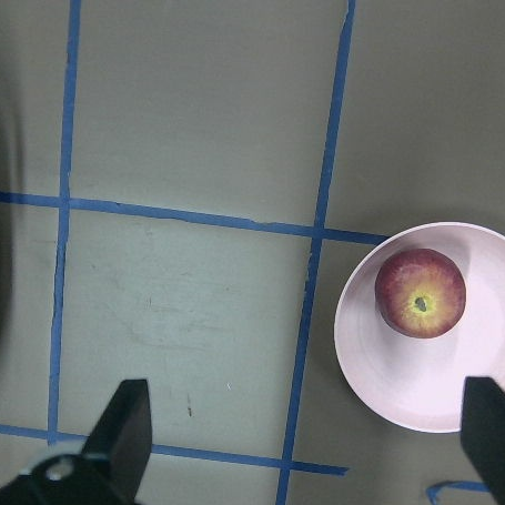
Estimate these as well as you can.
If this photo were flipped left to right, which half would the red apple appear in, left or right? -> left
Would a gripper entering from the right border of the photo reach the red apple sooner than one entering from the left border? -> yes
